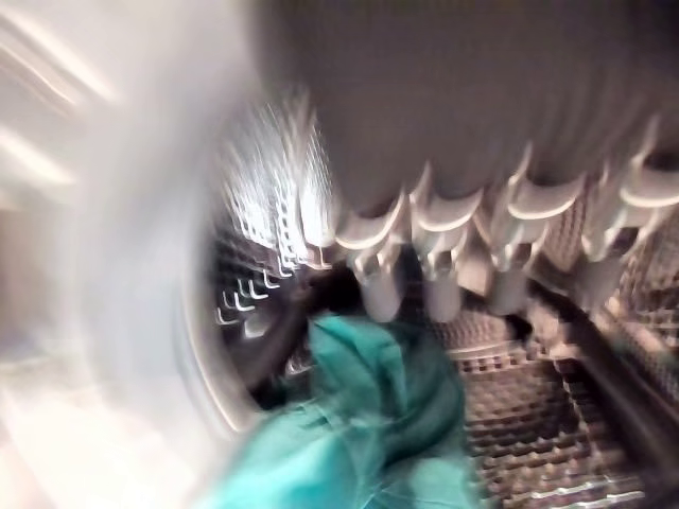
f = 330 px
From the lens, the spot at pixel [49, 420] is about 6.9in away.
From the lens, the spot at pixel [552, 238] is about 4.8in away.
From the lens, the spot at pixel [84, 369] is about 7.0in away.
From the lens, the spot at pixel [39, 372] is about 6.5in away.
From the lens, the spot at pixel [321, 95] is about 2.1in away.
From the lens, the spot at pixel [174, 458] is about 7.7in away.
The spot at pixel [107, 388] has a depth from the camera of 7.3in.
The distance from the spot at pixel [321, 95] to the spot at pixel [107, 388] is 8.1in.
